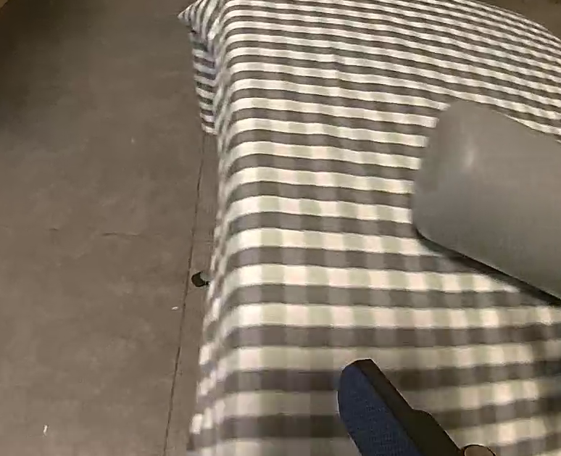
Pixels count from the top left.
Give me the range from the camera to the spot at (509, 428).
Looks like 6.8 inches.
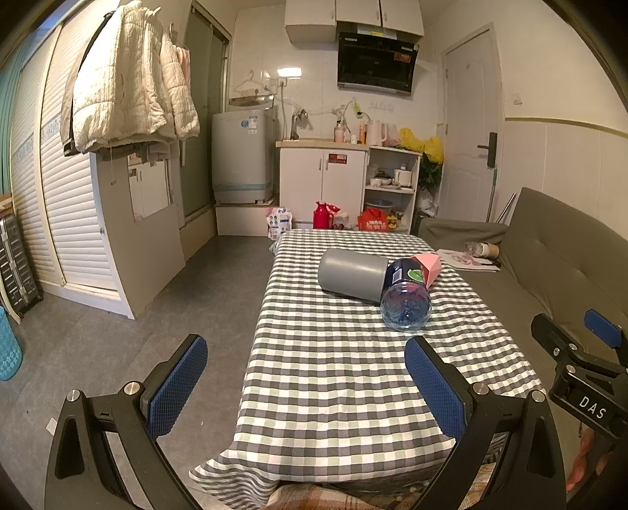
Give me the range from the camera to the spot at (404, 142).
Looks like 73.3 inches.
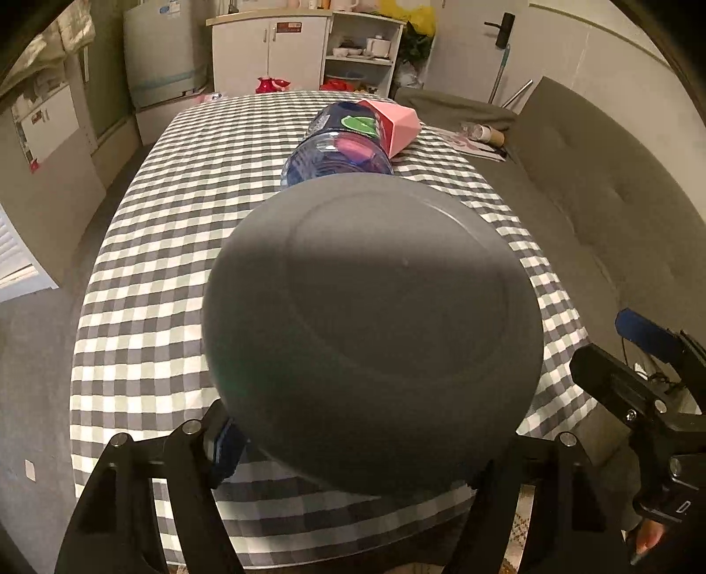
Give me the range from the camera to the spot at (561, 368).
Looks like 5.7 inches.
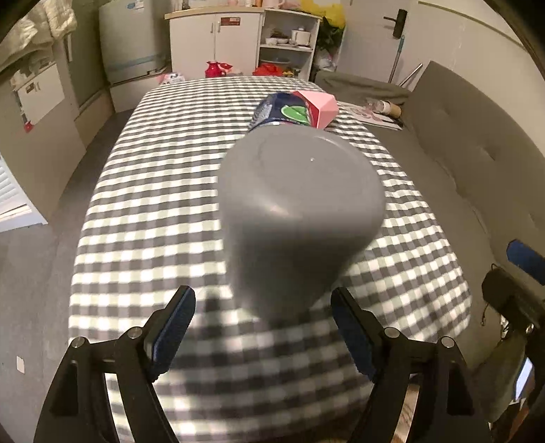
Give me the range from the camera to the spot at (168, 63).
Looks like 51.8 inches.
